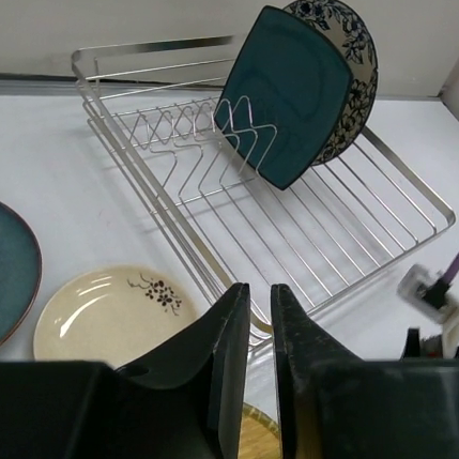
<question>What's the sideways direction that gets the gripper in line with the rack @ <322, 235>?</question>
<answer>Right</answer>
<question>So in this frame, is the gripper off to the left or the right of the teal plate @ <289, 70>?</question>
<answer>Left</answer>
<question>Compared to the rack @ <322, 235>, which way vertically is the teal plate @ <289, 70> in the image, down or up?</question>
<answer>Up</answer>
